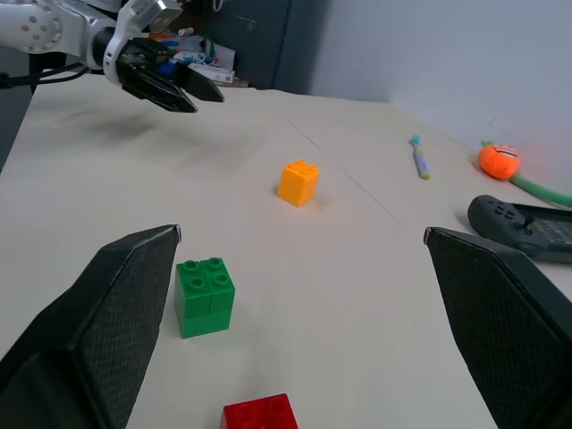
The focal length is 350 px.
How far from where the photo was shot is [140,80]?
0.368m

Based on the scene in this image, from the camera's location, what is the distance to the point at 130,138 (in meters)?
0.431

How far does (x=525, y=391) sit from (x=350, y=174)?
442 mm

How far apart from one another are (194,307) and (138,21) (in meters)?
0.309

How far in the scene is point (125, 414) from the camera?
6.6 cm

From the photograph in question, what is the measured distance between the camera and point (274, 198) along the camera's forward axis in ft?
1.278

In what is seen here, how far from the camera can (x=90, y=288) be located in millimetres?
62

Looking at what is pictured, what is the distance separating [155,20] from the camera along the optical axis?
0.360 meters

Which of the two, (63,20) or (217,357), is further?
(63,20)

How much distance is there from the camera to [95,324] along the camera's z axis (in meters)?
0.057

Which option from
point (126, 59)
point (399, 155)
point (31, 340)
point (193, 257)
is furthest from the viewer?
point (399, 155)

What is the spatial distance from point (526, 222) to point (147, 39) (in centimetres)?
46.7

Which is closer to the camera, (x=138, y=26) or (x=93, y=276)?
(x=93, y=276)

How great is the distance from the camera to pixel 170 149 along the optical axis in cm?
43.2

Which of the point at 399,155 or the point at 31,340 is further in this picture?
the point at 399,155

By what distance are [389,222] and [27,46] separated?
41.4 centimetres

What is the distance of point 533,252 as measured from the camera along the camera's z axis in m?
0.383

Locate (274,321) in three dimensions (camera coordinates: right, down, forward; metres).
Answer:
(-0.006, 0.076, 0.246)

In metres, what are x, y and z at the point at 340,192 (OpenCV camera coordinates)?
(0.072, -0.024, 0.438)

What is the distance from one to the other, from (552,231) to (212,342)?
0.410m

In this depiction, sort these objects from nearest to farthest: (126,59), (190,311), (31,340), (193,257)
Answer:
(31,340) < (190,311) < (193,257) < (126,59)

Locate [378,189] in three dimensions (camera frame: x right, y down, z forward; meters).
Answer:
(0.127, -0.030, 0.471)

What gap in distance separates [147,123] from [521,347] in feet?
1.624
